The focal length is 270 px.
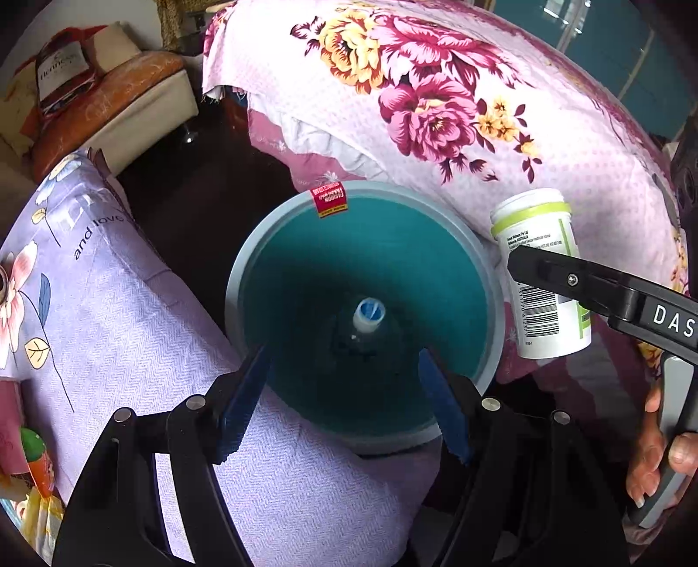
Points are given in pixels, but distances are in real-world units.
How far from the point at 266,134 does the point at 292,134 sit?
0.461ft

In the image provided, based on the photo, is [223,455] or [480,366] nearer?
[223,455]

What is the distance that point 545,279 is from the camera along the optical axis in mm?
98

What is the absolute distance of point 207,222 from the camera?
29.92 inches

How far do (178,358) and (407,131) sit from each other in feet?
1.072

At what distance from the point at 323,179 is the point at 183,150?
780 mm

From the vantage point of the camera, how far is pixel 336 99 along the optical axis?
12.32 inches

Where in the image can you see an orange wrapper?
(40,462)

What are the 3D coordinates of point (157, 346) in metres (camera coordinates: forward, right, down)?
(0.127, -0.108, 0.037)

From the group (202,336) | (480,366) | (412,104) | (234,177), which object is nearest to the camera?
(202,336)

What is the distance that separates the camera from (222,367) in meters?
0.130

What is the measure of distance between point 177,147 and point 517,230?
1.213 m

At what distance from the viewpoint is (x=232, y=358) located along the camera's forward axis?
0.142m

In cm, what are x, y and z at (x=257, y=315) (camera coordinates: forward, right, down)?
(23.0, -7.5, 2.8)

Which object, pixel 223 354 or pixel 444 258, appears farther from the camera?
pixel 444 258

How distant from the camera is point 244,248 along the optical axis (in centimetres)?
21.1

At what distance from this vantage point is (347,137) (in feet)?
1.192

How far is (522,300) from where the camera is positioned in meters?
0.120
